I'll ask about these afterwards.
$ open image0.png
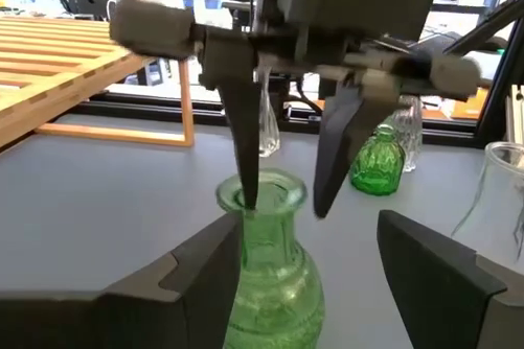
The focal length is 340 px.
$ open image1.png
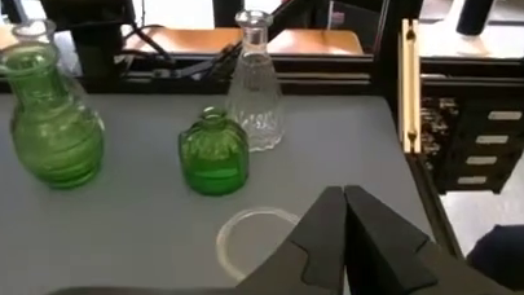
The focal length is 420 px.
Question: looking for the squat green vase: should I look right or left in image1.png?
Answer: Left.

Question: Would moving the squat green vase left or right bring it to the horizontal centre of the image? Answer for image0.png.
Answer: Left.

